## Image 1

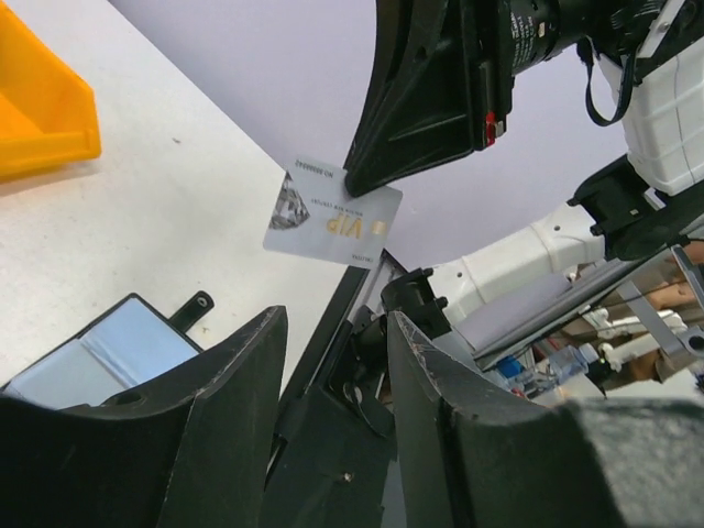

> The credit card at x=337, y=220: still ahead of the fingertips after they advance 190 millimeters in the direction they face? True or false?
False.
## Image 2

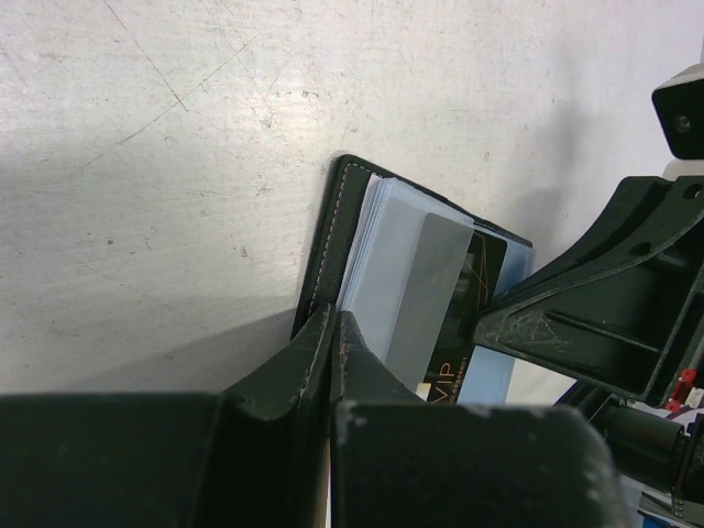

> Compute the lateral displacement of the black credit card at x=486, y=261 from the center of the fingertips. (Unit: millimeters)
Right 67 millimeters.
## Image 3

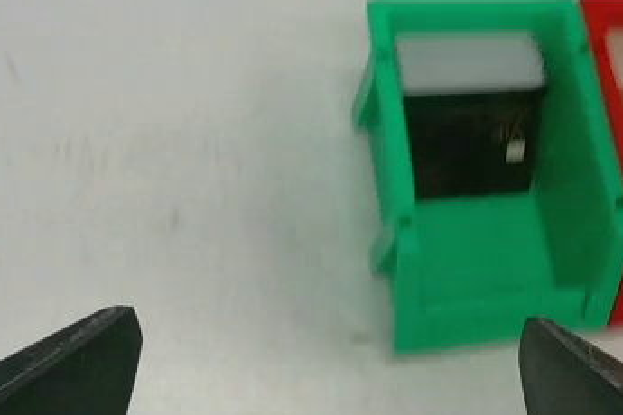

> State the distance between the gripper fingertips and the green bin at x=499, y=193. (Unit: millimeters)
301 millimeters.
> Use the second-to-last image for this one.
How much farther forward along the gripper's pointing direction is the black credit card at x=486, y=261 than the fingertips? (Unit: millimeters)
49 millimeters.
